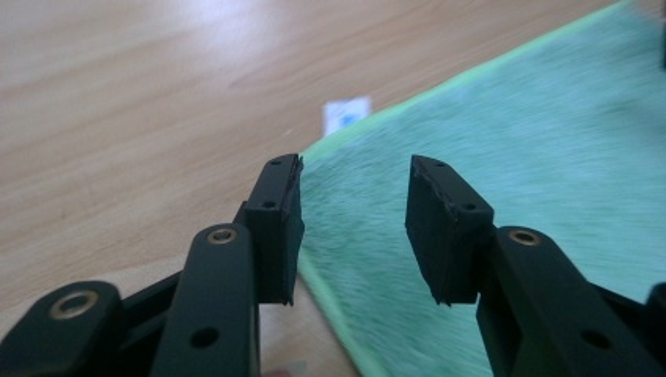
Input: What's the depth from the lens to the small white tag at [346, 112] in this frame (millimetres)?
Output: Roughly 158mm from the viewpoint.
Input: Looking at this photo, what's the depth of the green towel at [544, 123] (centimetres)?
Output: Looks like 16.3cm.
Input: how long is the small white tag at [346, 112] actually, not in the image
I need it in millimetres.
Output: 21mm.
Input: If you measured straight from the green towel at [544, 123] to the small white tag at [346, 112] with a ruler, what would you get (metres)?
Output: approx 0.096m
